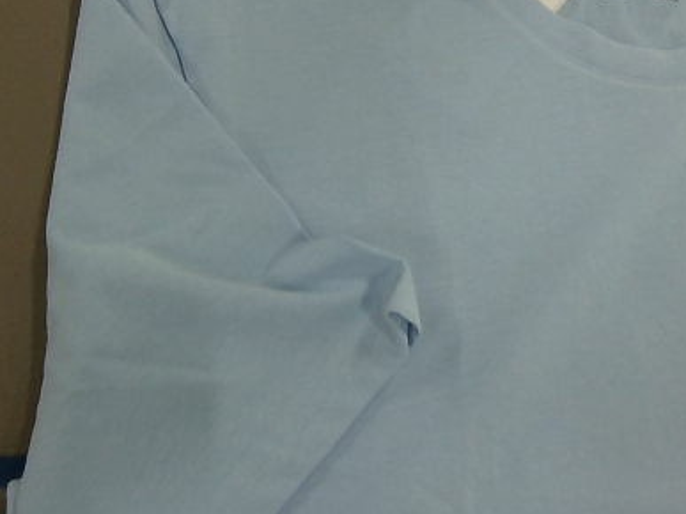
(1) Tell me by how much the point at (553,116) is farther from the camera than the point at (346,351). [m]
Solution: 0.056
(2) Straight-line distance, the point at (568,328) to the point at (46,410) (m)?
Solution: 0.189
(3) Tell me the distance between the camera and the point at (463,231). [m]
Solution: 0.322
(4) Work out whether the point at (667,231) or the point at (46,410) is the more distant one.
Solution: point at (667,231)
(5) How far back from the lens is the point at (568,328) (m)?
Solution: 0.318
